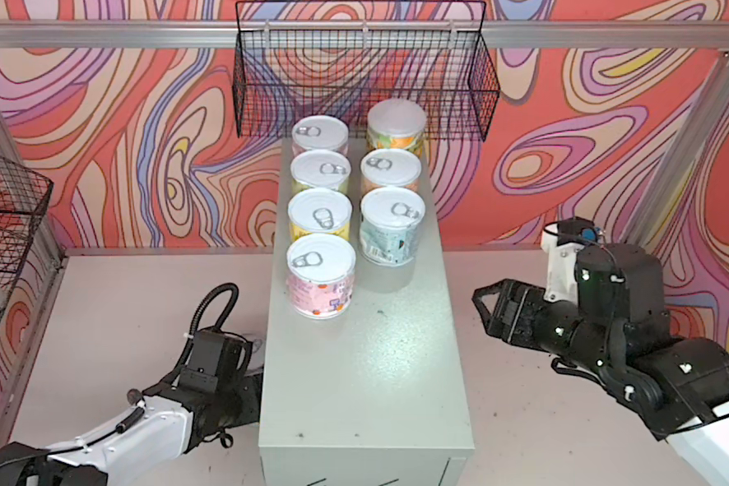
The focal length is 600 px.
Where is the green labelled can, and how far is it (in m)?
(316, 168), 0.761 m
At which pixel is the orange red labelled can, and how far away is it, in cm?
(383, 167), 76.2 cm
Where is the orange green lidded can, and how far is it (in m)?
(400, 123), 0.783 m
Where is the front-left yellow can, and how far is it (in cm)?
(310, 210), 70.6 cm
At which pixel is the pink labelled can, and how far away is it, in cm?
(315, 131), 80.7 cm
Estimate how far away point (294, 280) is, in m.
0.651
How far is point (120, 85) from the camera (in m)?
1.005
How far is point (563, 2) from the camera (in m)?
0.916
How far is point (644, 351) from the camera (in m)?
0.535
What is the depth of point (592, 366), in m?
0.571
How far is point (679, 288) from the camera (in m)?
1.133
